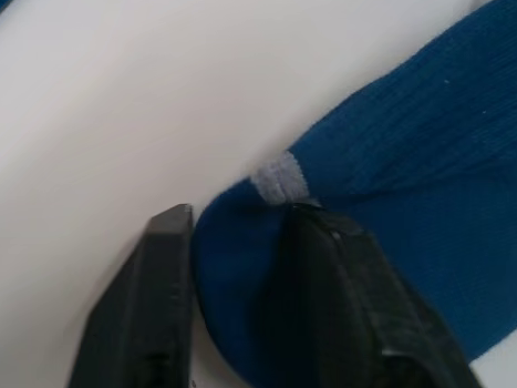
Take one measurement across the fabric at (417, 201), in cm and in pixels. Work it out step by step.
True span ≈ 6.1 cm
Opposite edges: (347, 98), (507, 332)
Span in the image = √((507 − 347)² + (332 − 98)²) = 283 px
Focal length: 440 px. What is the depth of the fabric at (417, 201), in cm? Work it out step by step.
Distance from the camera = focal length × true span ÷ span in the image = 440 × 6.1 ÷ 283 = 9.5 cm
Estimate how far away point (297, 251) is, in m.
0.09
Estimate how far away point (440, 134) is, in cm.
10.0
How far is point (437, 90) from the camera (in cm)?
10.2
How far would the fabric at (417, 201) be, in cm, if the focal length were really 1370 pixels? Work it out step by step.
Distance from the camera = focal length × true span ÷ span in the image = 1370 × 6.1 ÷ 283 = 29.5 cm
